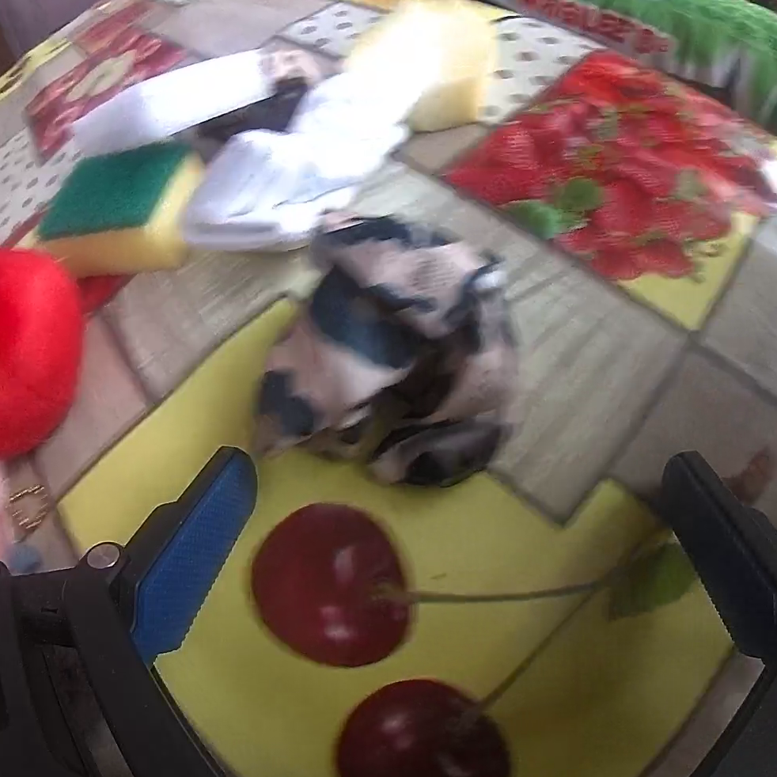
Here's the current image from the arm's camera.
the cloth at column 396, row 365 measured width:
5.0 cm
